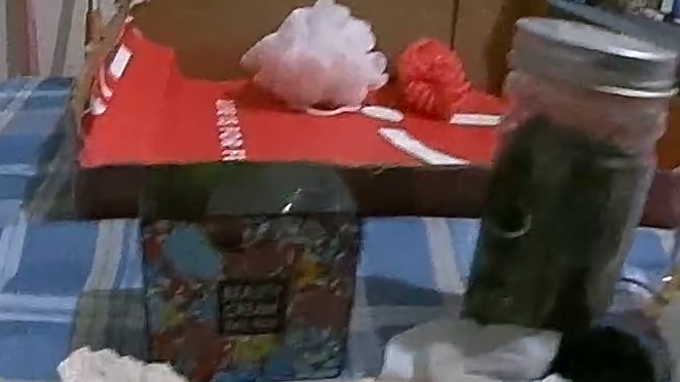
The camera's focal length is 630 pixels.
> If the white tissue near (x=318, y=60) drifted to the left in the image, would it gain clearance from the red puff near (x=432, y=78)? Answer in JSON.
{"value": "yes"}
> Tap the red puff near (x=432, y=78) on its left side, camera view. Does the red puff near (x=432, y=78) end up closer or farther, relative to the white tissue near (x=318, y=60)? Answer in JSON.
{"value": "farther"}
